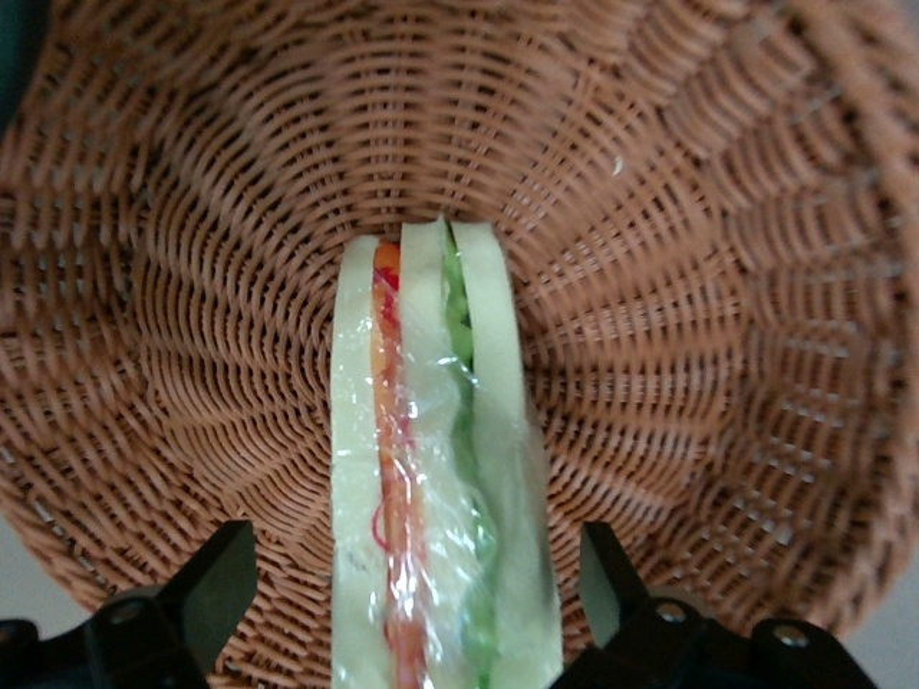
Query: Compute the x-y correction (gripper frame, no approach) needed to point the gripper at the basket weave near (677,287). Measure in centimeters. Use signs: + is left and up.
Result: -7.8, 7.0
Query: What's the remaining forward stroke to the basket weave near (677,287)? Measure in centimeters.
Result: 1.8
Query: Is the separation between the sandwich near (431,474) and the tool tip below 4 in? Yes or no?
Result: yes
